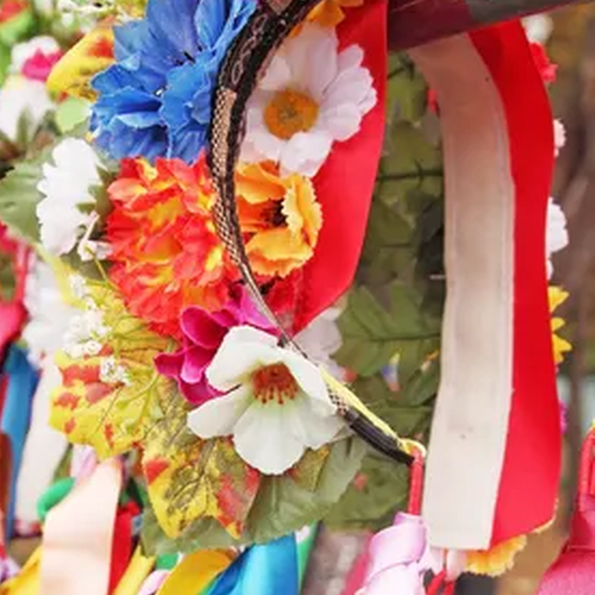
Input: how long the orange flower at (166, 241) is in cm?
Output: 6.1cm
Input: Estimate how far from the lens the blue flower at (166, 74) is. Measure in cm.
Output: 61.7cm
